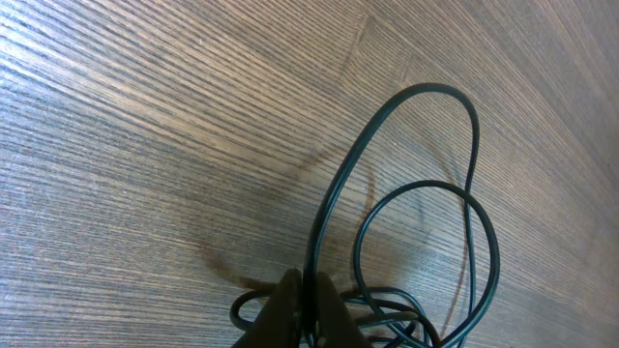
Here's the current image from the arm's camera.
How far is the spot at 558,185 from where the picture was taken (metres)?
0.294 m
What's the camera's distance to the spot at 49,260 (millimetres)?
106 mm
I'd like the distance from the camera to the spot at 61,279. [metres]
0.108 m
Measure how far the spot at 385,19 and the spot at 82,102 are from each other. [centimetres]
14.7 cm
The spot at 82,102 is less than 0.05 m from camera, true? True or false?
false
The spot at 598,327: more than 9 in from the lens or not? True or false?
true
